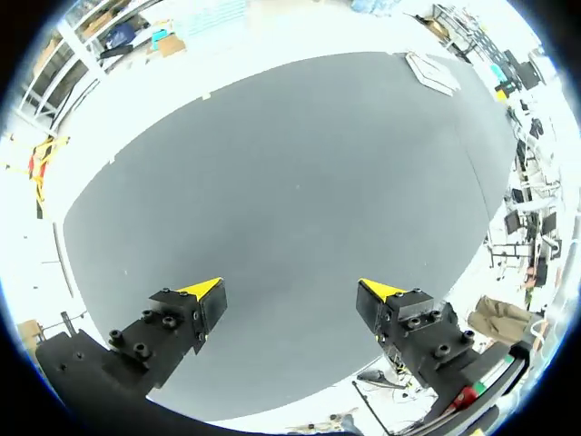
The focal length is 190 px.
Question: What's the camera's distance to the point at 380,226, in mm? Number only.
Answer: 333

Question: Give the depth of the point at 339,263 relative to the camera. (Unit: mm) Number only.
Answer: 319

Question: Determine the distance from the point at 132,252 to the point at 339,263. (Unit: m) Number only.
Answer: 0.403

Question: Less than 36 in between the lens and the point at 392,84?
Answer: Yes.

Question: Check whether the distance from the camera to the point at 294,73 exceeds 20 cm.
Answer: Yes.

